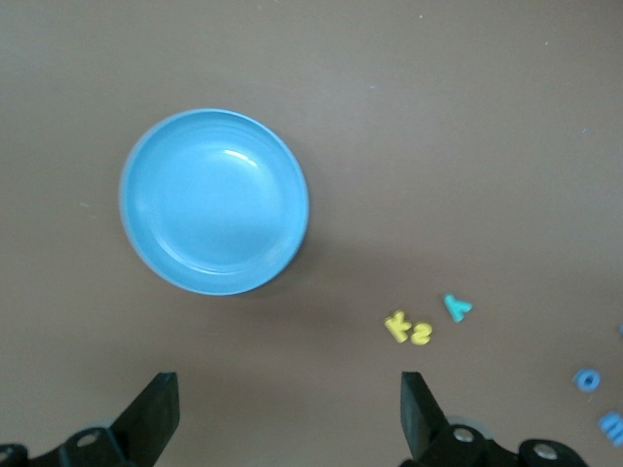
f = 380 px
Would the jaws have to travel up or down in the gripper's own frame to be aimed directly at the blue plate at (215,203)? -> Up
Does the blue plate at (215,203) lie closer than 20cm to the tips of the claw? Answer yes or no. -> No
